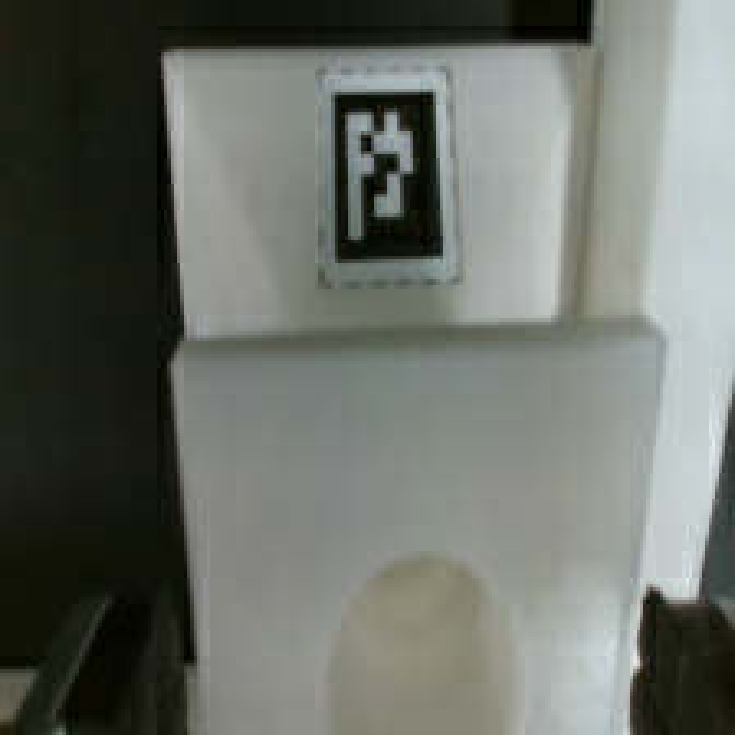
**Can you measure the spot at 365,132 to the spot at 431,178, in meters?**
0.014

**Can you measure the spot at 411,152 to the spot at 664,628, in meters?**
0.062

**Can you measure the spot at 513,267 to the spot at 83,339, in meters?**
0.094

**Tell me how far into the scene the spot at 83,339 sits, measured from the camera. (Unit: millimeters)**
116

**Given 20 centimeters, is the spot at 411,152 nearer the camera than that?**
yes

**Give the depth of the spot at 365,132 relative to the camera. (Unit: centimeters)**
9.9

